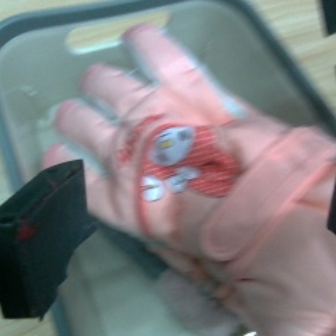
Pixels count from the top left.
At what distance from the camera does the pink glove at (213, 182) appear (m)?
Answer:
0.142
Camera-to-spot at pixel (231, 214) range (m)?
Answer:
0.137
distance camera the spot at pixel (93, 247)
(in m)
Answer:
0.219
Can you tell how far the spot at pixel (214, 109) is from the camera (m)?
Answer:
0.155
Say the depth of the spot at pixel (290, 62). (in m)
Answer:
0.211
